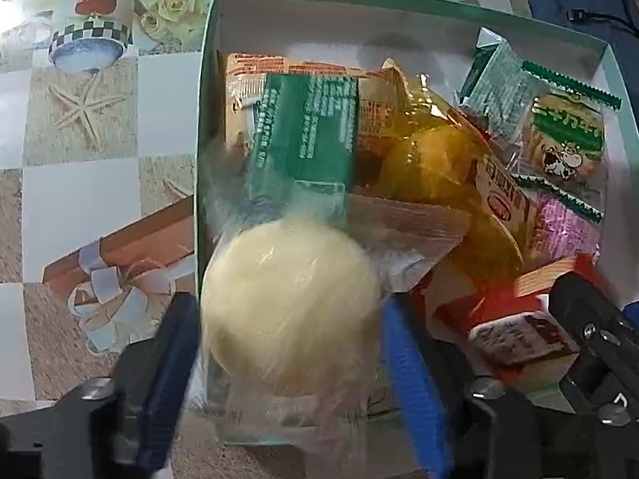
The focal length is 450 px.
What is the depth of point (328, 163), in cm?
17.0
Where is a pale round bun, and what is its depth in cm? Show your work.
Pixel: (291, 291)
Edge pixels: (290, 219), (290, 395)
Size in pixels = 395 - 219 = 176 px
Real size ≈ 4.8 cm
Distance = focal length · real size / size in pixels = 450 · 4.8 / 176 = 12.3 cm
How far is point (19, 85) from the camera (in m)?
0.227
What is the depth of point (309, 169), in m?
0.170
